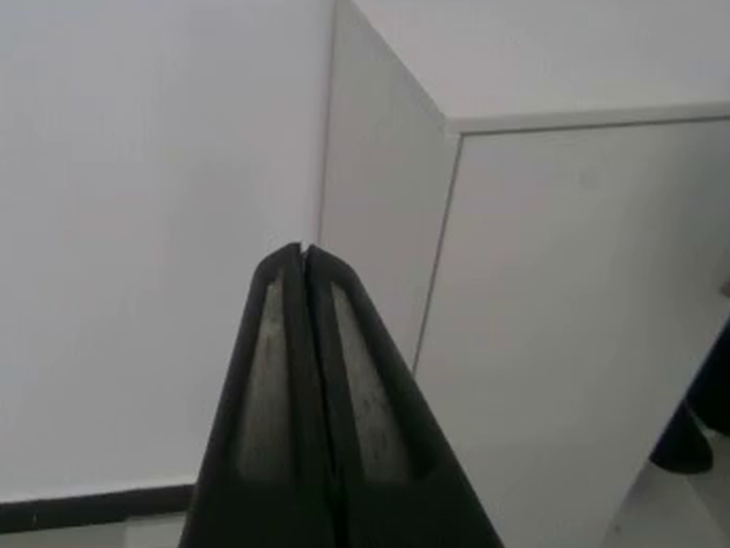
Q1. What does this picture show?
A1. A dark two-fingered gripper, closed, points toward a white wall and a white cabinet-like box, with a black object partly visible at the right edge.

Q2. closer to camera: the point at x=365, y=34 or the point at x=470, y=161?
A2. point at x=470, y=161

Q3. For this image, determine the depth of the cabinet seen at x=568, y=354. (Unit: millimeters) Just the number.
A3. 614

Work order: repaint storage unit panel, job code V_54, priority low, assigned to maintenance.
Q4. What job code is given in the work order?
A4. V_54

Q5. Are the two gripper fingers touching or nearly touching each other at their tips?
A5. Yes, they are.

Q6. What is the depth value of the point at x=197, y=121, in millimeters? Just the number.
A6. 742

